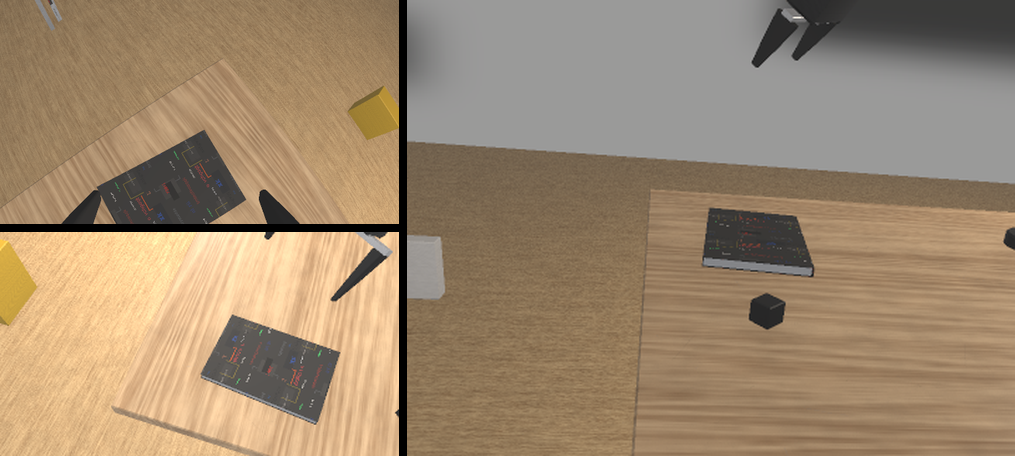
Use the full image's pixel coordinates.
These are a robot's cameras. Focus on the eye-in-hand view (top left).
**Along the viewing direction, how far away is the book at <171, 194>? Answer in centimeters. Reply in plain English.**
Estimated at 37.3 cm.

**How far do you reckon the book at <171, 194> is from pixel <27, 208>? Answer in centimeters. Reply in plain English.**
My estimate is 25.8 cm.

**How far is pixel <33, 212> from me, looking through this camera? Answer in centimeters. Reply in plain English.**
Looks like 33.4 cm.

